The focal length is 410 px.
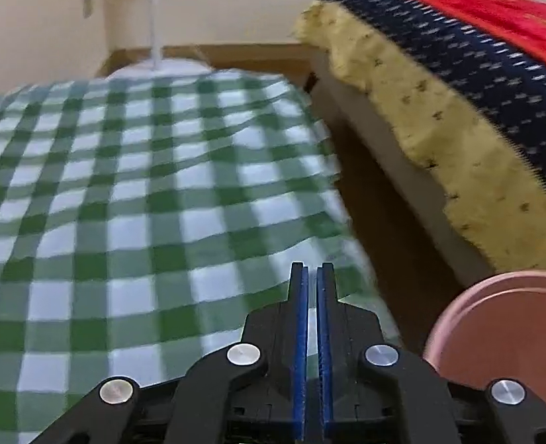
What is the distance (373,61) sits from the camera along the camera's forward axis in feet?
2.406

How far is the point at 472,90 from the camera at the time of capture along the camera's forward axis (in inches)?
17.76

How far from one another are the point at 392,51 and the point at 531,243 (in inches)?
16.92

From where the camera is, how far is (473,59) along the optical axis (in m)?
0.446

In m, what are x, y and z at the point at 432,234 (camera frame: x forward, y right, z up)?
(0.589, 0.242, -0.023)

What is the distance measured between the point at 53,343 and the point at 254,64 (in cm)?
144.2

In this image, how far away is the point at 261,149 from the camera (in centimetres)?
39.1

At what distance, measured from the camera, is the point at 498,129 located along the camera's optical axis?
0.413 meters

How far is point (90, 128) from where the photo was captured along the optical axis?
1.424ft

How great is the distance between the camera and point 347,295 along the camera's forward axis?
0.845 feet

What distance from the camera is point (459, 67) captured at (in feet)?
1.552

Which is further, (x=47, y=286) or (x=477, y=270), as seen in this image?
(x=477, y=270)

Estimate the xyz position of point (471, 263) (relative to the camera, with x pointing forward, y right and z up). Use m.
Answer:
(0.501, 0.264, -0.062)

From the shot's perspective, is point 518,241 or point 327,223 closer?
point 327,223

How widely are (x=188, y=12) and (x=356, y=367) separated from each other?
1534mm

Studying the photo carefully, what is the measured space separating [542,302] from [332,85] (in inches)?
31.67

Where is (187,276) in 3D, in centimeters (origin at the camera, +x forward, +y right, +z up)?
(27.5, -5.9, -3.8)

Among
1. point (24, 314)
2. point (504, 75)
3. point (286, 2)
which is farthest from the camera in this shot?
point (286, 2)

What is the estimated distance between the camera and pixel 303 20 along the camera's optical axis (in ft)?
3.518

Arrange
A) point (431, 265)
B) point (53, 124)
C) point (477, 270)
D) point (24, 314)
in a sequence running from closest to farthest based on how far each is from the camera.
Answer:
point (24, 314), point (53, 124), point (477, 270), point (431, 265)

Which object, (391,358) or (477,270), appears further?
(477,270)

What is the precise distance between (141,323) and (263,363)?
0.622 feet

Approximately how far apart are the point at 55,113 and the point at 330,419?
0.507 meters
